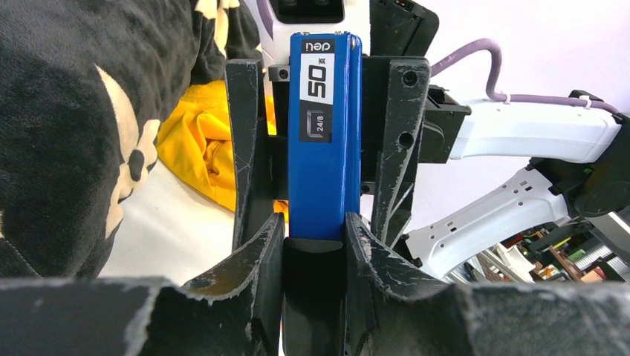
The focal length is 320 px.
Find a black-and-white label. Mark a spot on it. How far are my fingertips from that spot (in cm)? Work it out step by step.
Where the fingertips would meet: pixel (315, 219), depth ≈ 14.9 cm
Black-and-white label: pixel (318, 48), depth ≈ 12.5 cm
Ahead = object depth - fingertip depth = 12.5 - 14.9 = -2.4 cm
Right of the fingertips ≈ 0.1 cm
Down from the fingertips ≈ -7.0 cm
Distance = √(ahead² + right² + down²) = √((-2.4)² + 0.1² + (-7.0)²) = 7.4 cm
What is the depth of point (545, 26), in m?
0.597
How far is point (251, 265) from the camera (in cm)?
8.5
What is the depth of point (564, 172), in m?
0.377
